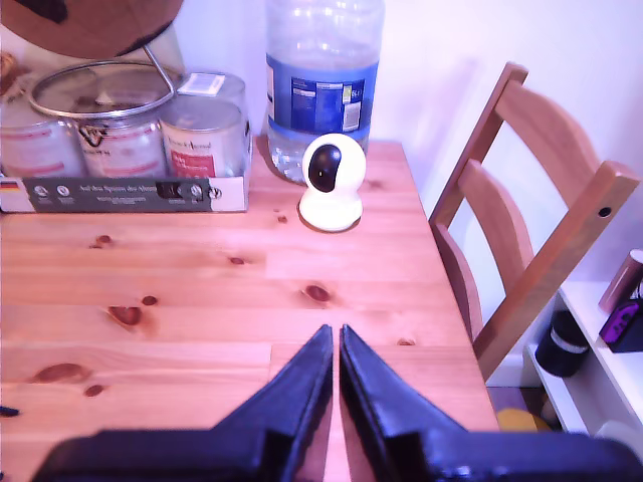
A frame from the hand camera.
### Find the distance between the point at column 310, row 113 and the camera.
23.6 in.

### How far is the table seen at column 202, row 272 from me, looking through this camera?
20.5 in.

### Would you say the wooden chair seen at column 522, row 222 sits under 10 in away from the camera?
No.

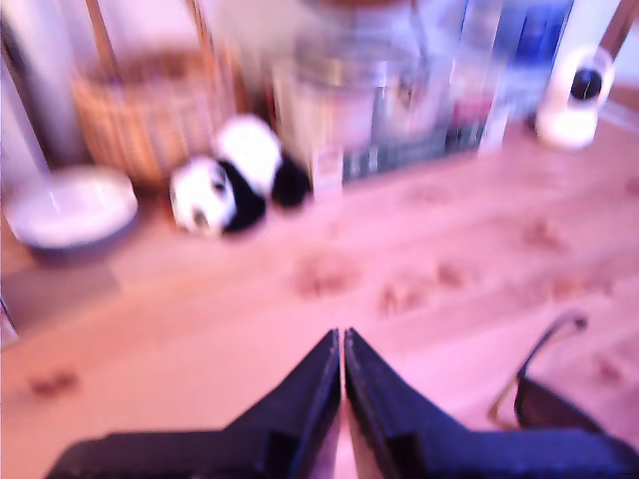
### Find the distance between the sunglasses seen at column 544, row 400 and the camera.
13.6 in.

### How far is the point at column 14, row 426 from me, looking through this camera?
12.7 in.

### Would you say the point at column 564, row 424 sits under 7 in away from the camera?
No.

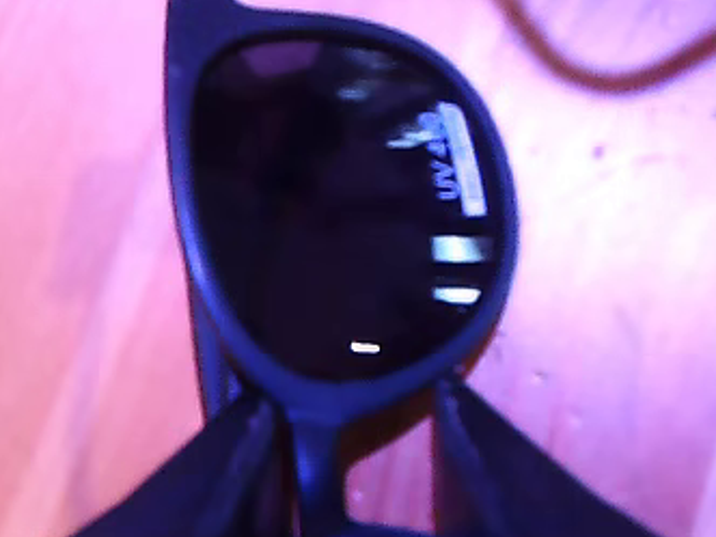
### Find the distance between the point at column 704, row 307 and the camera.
5.5 in.

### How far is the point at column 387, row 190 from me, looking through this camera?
5.0 in.

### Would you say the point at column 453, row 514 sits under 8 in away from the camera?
Yes.

